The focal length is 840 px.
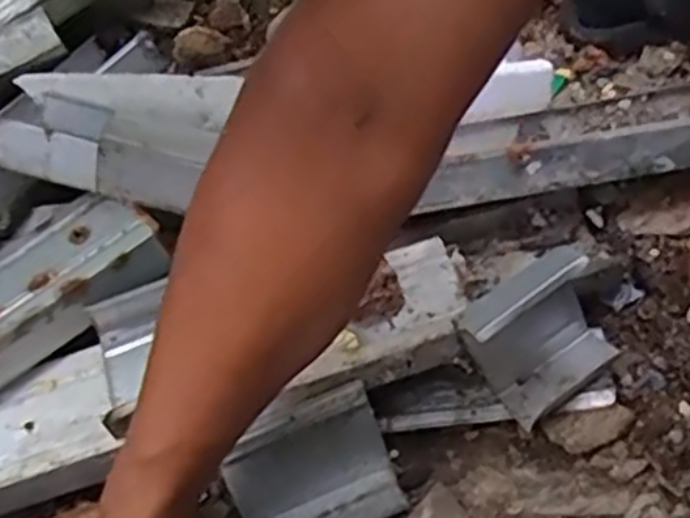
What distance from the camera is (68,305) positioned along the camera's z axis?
0.508m

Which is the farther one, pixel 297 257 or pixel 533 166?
pixel 533 166

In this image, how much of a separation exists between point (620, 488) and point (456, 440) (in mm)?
105

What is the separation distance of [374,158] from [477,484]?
0.294m

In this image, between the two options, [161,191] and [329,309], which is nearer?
[329,309]

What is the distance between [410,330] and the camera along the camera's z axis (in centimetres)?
52.4

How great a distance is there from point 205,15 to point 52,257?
0.999 ft

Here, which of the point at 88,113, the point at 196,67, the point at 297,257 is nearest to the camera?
the point at 297,257

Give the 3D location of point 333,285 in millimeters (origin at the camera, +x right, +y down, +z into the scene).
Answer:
(-5, 11, 350)

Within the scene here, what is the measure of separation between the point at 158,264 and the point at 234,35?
269mm

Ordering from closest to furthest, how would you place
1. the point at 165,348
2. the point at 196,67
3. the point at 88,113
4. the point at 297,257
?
1. the point at 297,257
2. the point at 165,348
3. the point at 88,113
4. the point at 196,67

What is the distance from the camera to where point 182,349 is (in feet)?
1.195

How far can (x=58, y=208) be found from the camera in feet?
1.972

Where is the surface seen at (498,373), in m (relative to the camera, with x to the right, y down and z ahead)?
(0.100, 0.074, 0.540)

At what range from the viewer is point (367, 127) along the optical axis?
0.313 meters

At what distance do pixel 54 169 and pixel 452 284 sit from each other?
0.862 ft

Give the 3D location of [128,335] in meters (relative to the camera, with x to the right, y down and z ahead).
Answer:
(-0.138, 0.049, 0.536)

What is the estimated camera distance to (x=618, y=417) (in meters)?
0.521

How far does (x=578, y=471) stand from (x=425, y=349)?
0.409 feet

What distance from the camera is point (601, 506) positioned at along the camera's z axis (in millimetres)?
514

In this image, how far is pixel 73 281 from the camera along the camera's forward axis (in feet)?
1.663

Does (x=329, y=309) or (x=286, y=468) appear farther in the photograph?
(x=286, y=468)

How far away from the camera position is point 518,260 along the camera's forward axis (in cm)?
58.0
